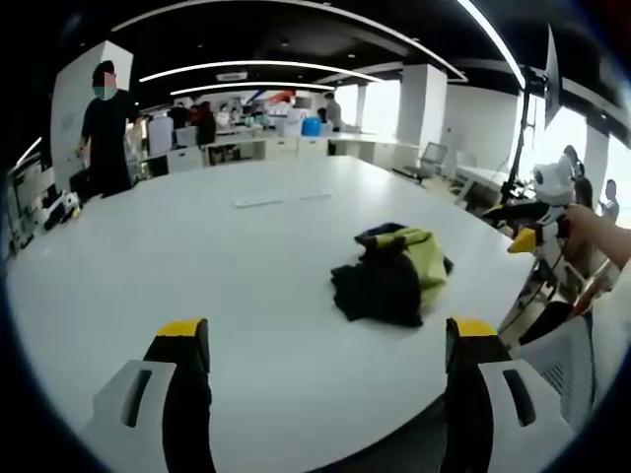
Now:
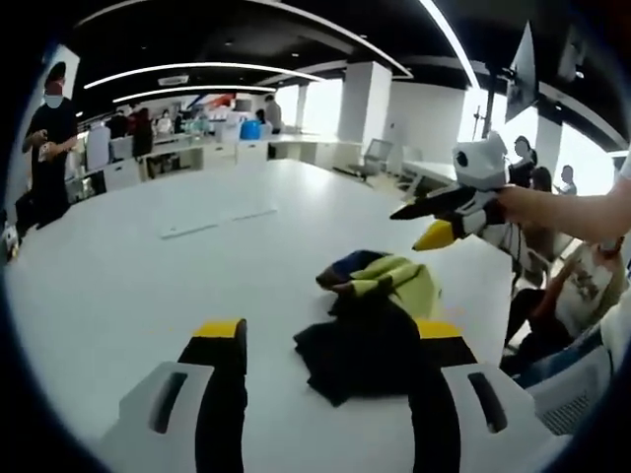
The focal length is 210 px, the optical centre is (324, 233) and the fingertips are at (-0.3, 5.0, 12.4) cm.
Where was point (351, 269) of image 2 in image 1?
[379, 232]
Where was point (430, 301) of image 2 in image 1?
[432, 259]
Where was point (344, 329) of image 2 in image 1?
[367, 269]
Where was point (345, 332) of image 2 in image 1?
[367, 271]
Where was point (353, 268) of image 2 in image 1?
[381, 232]
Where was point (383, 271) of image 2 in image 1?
[400, 234]
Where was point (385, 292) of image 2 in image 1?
[399, 247]
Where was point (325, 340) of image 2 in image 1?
[353, 275]
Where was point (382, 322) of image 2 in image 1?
[393, 266]
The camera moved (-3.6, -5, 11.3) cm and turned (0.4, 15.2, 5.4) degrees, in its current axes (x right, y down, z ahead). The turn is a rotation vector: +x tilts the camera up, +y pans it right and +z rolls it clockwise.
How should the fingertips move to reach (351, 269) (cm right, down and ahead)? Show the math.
In image 1: (379, 232)
Lens distortion: small
With the camera's turn undone = (379, 232) rotated by (-0.4, -15.2, -5.4) degrees = (322, 231)
Shift in y = 231 - 269 = -38 px
Pixels from centre = 231 - 233 = -2 px
Depth = (focal length · move down - pixels from centre · move ahead) / shift = (210 · (-5) - (-2) · 11.3) / (-38) = (-1050 - (-22.6)) / (-38) = -1027.4 / (-38) = 27.0 cm
Right of the camera = (x - centre x) · depth / focal length = (351 - 324) · 27.0 / 210 = 3.5 cm
Down from the camera = (y - centre y) · depth / focal length = (269 - 233) · 27.0 / 210 = 4.6 cm
Offset = (right, down, depth) - fingertips = (3.5, 4.6, 27.0) - (-0.3, 5.0, 12.4) = (3.8, -0.4, 14.6) cm
Is that point where the fingertips would close? no
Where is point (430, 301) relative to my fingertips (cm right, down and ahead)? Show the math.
In image 1: (432, 259)
Lens distortion: noticeable, but triangulation still works here
With the camera's turn undone = (432, 259) rotated by (-0.4, -15.2, -5.4) degrees = (371, 251)
Shift in x = 371 - 430 = -59 px
Pixels from centre = 371 - 324 = 47 px
Depth = (focal length · move right - pixels from centre · move ahead) / shift = (210 · (-3.6) - 47 · 11.3) / (-59) = (-756 - 531.1) / (-59) = -1287.1 / (-59) = 21.8 cm
Right of the camera ≈ 12.6 cm
Down from the camera ≈ 8.0 cm
Offset = (right, down, depth) - fingertips = (12.6, 8.0, 21.8) - (-0.3, 5.0, 12.4) = (12.9, 3.0, 9.4) cm
Is that point where the fingertips would close? no
